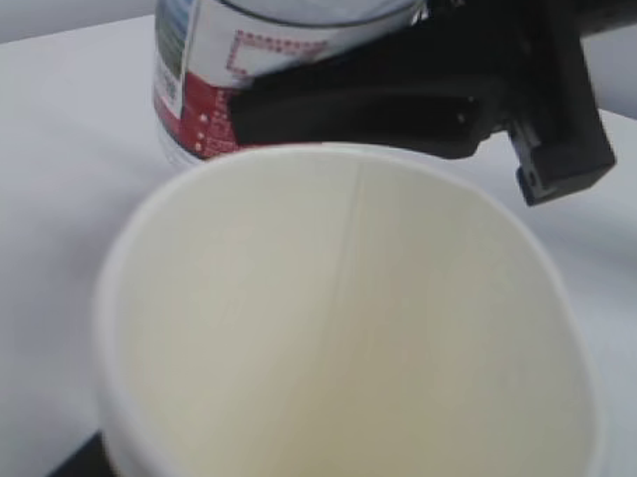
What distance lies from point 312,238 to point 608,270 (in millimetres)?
254

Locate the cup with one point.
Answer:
(342, 400)

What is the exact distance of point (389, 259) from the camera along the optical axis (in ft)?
0.392

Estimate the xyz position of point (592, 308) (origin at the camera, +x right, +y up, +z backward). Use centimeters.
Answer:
(11.7, -3.0, -29.9)

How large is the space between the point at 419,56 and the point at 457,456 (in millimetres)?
98

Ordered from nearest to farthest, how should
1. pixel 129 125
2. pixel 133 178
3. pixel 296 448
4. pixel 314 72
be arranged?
pixel 296 448 → pixel 314 72 → pixel 133 178 → pixel 129 125

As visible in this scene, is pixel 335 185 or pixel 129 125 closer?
pixel 335 185

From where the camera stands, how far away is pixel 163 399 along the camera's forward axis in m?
0.111

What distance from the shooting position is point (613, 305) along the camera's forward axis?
30.4 cm

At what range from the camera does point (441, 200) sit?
0.112 meters

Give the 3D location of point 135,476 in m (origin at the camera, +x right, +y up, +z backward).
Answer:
(-0.026, -0.034, -0.096)

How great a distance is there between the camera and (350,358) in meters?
0.132

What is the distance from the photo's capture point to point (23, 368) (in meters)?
0.205

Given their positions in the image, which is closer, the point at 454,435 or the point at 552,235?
the point at 454,435

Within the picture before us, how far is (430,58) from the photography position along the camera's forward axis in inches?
6.71

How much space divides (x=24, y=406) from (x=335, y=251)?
0.121 m

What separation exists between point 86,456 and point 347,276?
5.3 centimetres

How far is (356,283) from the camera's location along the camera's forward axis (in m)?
0.123
